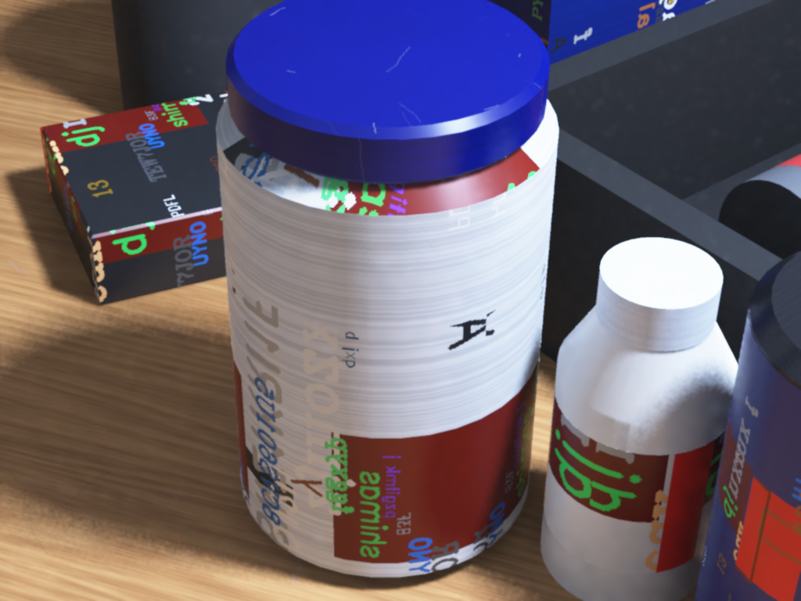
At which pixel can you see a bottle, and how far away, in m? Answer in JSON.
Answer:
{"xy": [638, 427], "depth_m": 0.375}

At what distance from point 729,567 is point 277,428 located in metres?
0.121

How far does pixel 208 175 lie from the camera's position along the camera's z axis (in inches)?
21.09

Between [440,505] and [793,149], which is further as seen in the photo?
[793,149]

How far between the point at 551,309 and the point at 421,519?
11.2 centimetres

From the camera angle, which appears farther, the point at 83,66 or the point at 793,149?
the point at 83,66

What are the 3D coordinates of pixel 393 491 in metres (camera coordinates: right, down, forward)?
(-0.002, 0.050, 0.396)

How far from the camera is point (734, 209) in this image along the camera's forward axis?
515mm

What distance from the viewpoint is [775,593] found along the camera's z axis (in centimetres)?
33.9

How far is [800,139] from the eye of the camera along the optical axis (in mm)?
608

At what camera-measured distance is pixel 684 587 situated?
1.363 ft

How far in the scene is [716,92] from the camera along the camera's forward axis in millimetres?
555

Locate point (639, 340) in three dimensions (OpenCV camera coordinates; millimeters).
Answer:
(58, 10, 370)

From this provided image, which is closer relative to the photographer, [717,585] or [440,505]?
[717,585]

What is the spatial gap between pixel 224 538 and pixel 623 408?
12.8 centimetres

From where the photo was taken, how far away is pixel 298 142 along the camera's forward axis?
0.343 metres

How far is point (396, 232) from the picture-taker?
34.7 centimetres

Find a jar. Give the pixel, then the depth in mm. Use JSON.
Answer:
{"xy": [386, 274], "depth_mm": 354}
